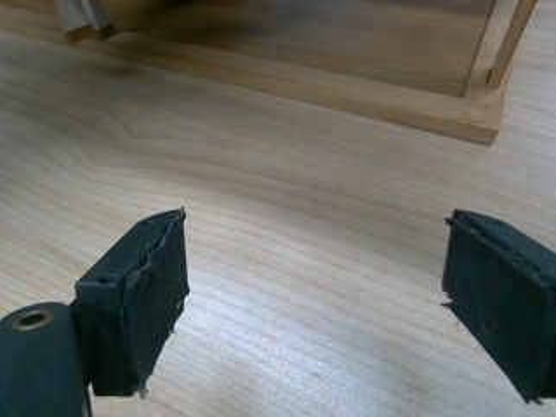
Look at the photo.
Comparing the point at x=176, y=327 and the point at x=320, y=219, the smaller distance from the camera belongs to the point at x=176, y=327.
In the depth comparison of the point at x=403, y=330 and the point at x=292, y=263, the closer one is the point at x=403, y=330.
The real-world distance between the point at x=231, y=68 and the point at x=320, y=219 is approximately 5 inches.
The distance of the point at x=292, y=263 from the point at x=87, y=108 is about 7 inches.
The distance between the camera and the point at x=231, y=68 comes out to 9 inches.
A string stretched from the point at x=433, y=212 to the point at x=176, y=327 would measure 4 inches.
